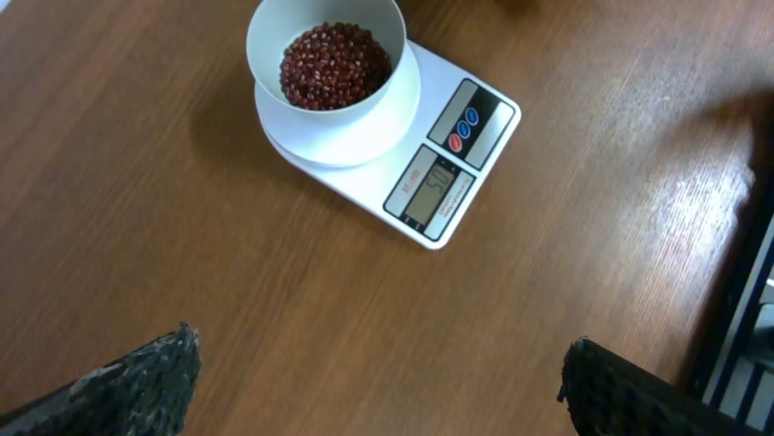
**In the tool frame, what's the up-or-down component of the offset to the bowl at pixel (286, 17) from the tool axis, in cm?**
up by 7.9 cm

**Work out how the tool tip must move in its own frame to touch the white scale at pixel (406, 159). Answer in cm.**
right by 1.7 cm, down by 3.1 cm and forward by 25.5 cm

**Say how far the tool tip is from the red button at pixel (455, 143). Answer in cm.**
27.4 cm

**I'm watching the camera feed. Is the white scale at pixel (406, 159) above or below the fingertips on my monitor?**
above

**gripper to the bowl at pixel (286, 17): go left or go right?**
left

